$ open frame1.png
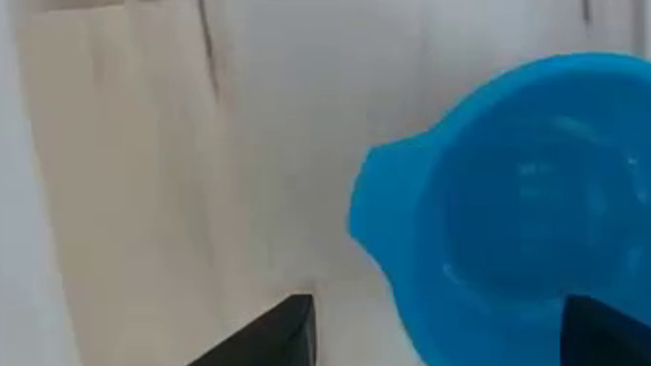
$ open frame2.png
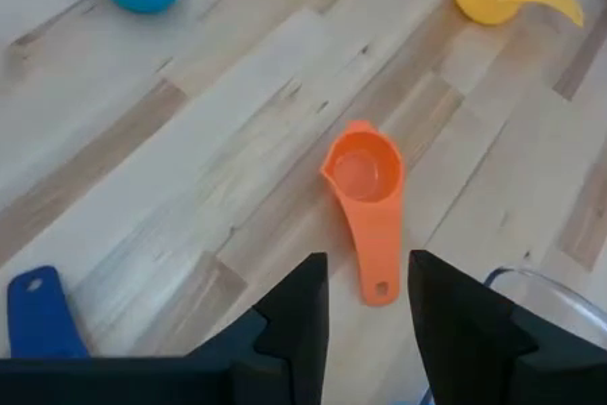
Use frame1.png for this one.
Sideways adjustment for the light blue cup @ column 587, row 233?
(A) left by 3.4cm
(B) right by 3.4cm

(B) right by 3.4cm

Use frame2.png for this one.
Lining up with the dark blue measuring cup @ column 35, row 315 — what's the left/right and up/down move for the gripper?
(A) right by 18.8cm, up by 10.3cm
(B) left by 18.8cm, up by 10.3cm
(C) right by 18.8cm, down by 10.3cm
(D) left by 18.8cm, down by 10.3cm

(D) left by 18.8cm, down by 10.3cm

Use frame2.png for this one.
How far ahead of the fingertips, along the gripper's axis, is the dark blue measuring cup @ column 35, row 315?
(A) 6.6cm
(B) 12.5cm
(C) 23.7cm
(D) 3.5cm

(B) 12.5cm

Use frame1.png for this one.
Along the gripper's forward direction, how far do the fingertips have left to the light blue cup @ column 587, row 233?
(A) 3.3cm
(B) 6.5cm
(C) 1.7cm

(A) 3.3cm

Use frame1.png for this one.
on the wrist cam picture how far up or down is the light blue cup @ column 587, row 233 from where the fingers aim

up by 0.4cm

